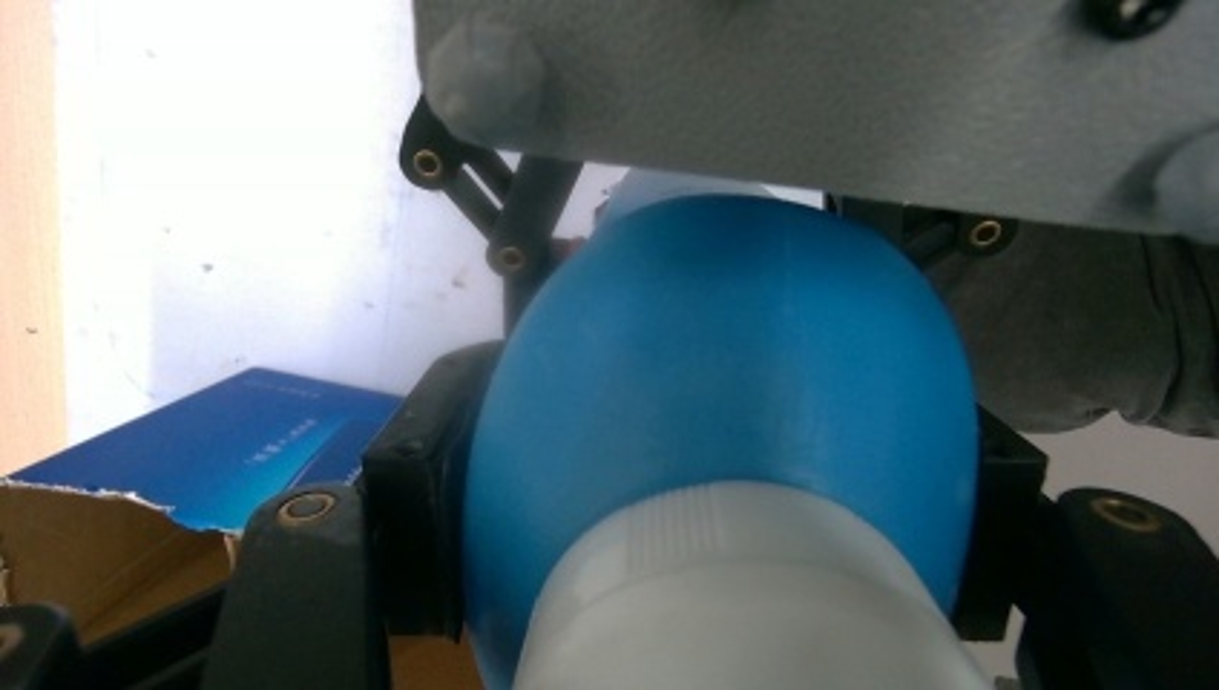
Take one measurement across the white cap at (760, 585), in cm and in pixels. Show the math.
Actual size: about 3.5 cm
Edges: (544, 585), (924, 585)
Size in pixels = 924 - 544 = 380 px
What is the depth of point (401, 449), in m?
0.077
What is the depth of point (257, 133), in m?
0.356
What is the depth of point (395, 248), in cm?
37.0
